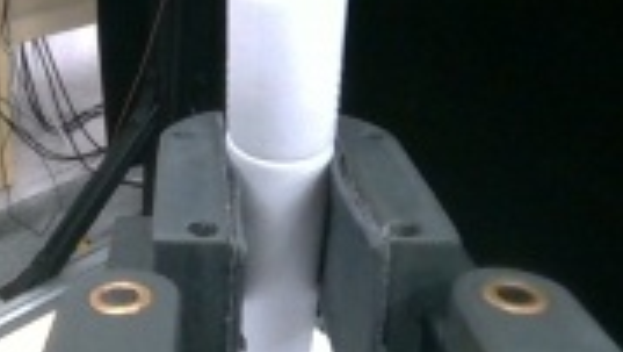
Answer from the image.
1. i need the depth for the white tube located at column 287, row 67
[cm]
8.5
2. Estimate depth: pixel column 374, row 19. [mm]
1150
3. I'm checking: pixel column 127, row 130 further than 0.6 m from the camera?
yes
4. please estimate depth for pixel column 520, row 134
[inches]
42.3
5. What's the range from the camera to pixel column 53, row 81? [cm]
160.1
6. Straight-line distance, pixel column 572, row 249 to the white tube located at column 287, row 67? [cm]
106.9
